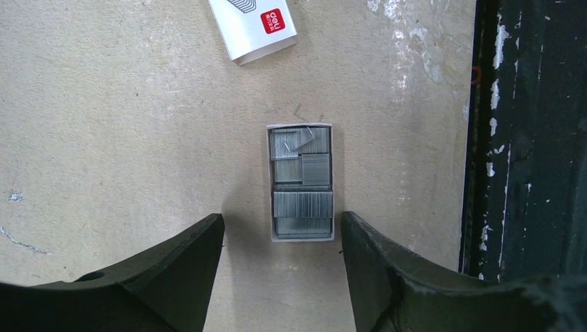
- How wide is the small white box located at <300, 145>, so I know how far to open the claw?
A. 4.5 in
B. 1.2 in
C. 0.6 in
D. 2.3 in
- B
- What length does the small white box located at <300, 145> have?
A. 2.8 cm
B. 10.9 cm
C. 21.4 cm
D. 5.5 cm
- D
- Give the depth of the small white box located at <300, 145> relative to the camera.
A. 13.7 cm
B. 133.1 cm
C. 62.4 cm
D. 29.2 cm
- A
